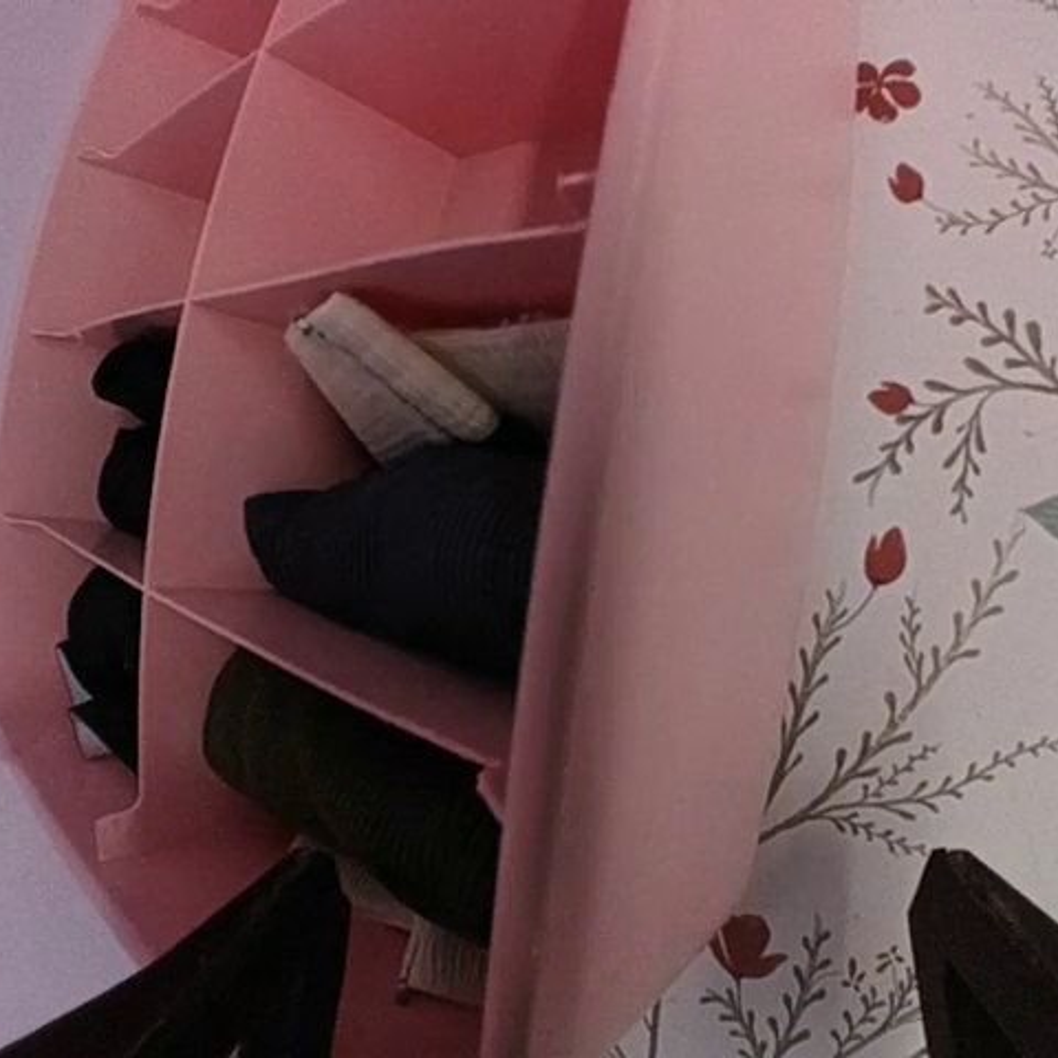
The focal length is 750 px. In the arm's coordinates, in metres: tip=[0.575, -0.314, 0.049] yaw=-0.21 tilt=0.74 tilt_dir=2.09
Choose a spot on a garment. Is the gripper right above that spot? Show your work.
Garment: at (411, 552)
Spot straight below the gripper: (695, 856)
Offset right in the image ≈ -0.040 m
Offset up in the image ≈ 0.049 m
Image right, in the arm's axes = (cos(yaw), sin(yaw)) = (cos(-0.21), sin(-0.21)) = (0.978, -0.208)
Image up, in the arm's axes = (-sin(yaw), cos(yaw)) = (0.208, 0.978)
Move = offset right · image right + offset up · image up = -0.040 · (0.978, -0.208) + 0.049 · (0.208, 0.978) = (-0.029, 0.056) m
New position = tip + move = (0.575, -0.314) + (-0.029, 0.056) = (0.546, -0.258) m
Length of the move = √((-0.029)² + 0.056²) = 0.063 m
Lined up (within 0.02 m)? 0.063 ≥ 0.02, so no
